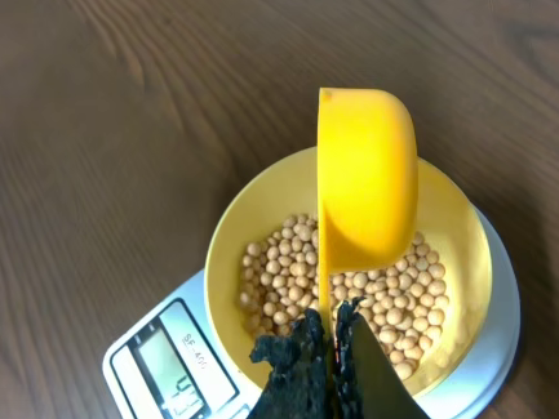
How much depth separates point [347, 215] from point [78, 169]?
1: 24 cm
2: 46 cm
1: 24 cm
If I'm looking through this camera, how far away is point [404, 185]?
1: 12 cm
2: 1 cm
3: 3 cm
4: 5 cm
1: 12 cm
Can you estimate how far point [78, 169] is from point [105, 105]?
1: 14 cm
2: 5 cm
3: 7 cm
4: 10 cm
3: 7 cm
